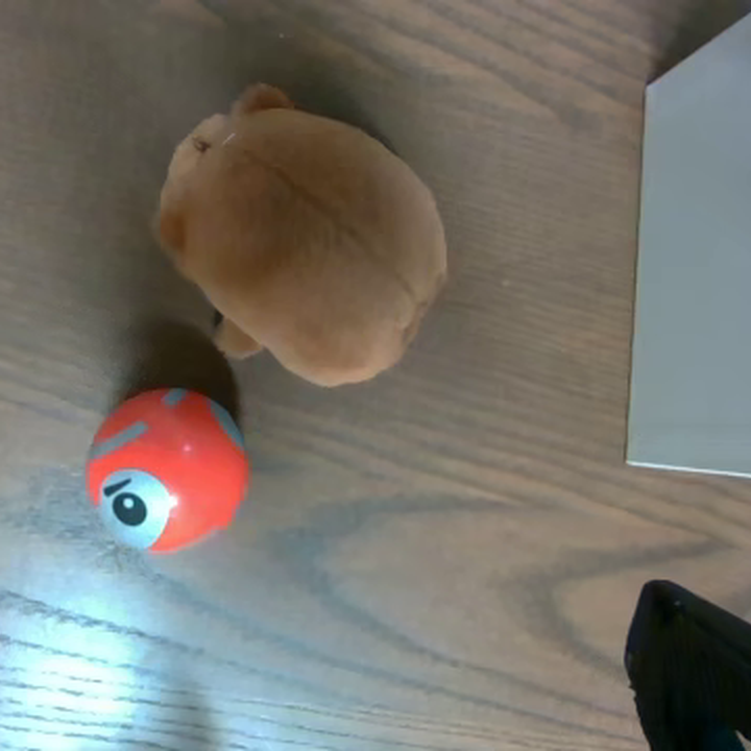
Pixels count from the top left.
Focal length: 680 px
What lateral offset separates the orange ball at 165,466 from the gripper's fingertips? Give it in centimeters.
left: 4.3 cm

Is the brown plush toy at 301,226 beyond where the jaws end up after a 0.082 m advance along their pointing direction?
yes

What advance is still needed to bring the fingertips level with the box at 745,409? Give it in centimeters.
about 14.7 cm

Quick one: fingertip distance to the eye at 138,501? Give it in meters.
about 0.139 m

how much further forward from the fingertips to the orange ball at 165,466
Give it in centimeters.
about 11.7 cm

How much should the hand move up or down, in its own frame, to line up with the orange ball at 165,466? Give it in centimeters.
down: 5.3 cm

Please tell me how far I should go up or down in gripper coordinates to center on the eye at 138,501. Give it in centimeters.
down: 6.3 cm

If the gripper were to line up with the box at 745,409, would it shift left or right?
right

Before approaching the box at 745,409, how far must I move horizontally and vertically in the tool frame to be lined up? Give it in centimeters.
right: 16.5 cm, down: 4.8 cm

